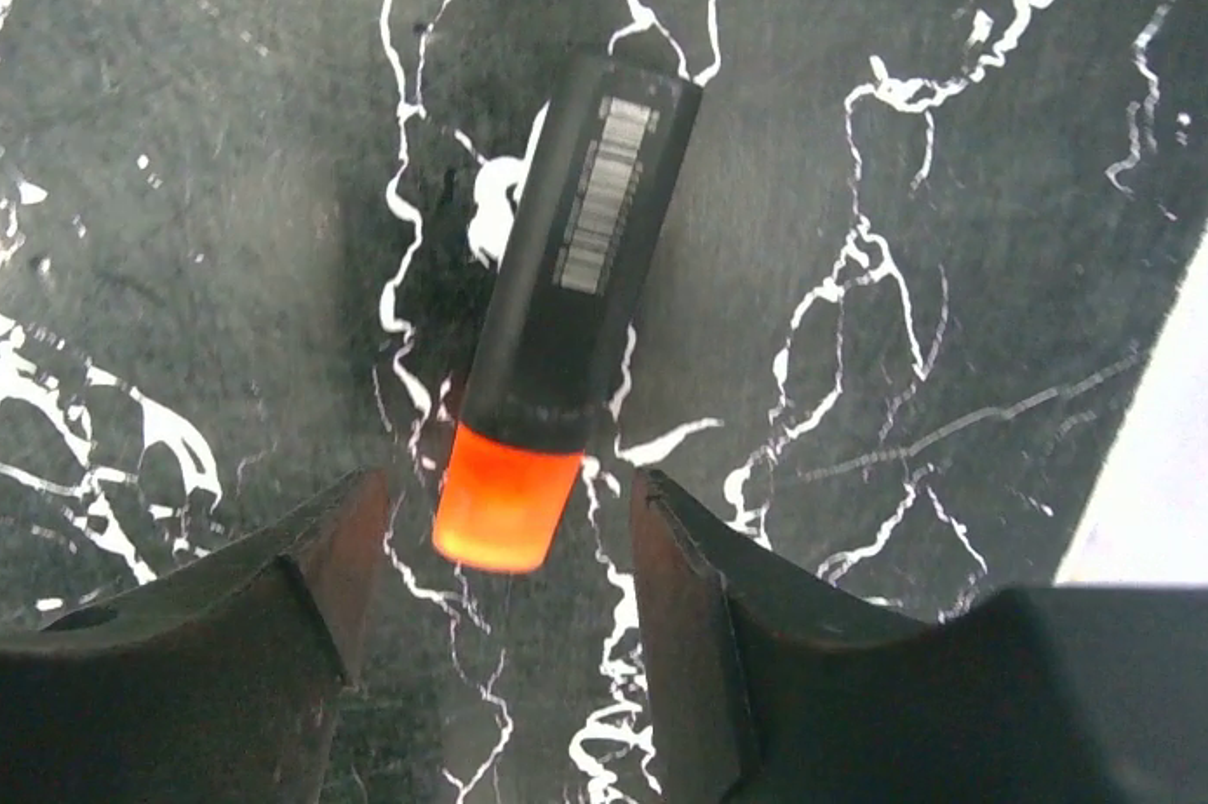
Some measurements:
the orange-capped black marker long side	4.1 inches.
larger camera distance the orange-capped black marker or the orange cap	The orange cap.
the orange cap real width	1.0 inches.
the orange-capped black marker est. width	1.0 inches.
